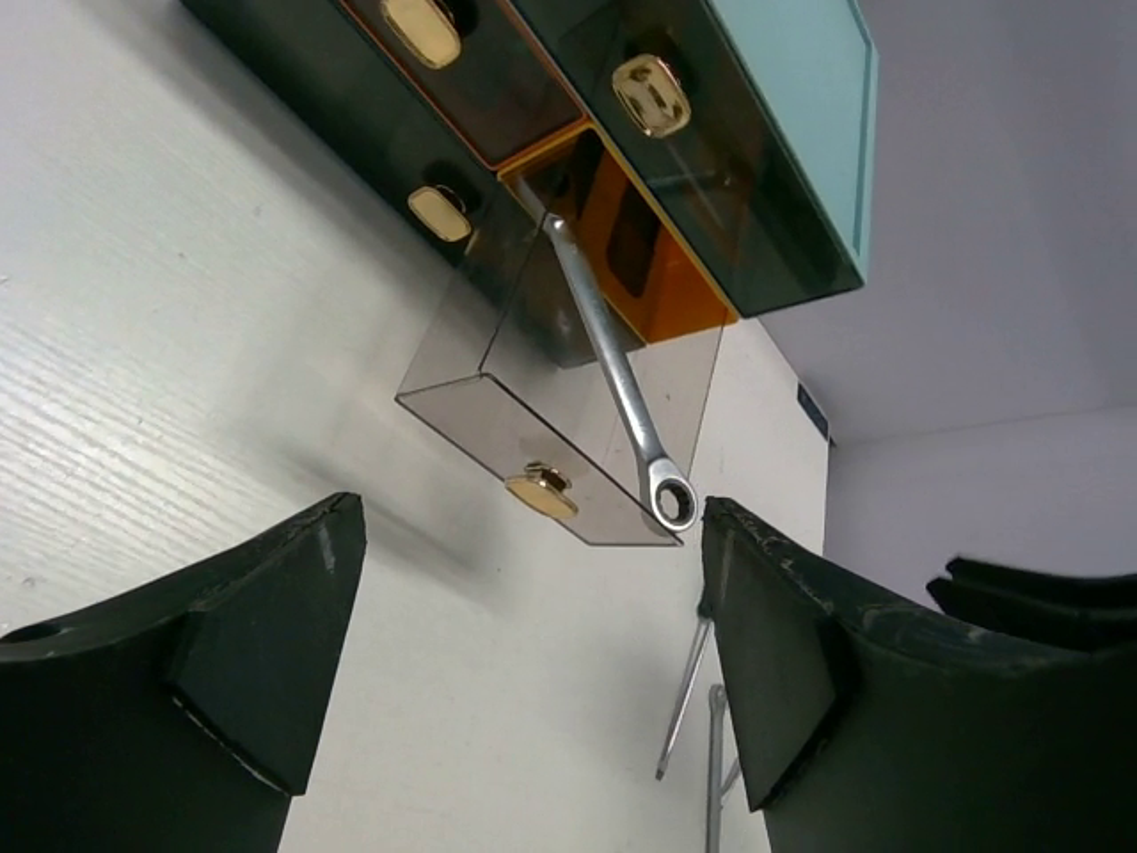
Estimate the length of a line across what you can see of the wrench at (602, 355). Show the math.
Actual size: about 21.5 cm
Edges: (520, 179), (684, 531)
Size in pixels = sqrt((684 - 520)^2 + (531 - 179)^2) = 388 px
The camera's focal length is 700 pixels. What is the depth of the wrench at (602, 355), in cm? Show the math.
Distance from the camera = focal length * actual size / size in pixels = 700 * 21.5 / 388 = 38.8 cm
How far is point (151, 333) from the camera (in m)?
0.323
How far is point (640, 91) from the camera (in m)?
0.316
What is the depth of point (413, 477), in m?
0.424
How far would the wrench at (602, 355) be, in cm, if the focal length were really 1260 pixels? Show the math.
Distance from the camera = focal length * actual size / size in pixels = 1260 * 21.5 / 388 = 69.8 cm
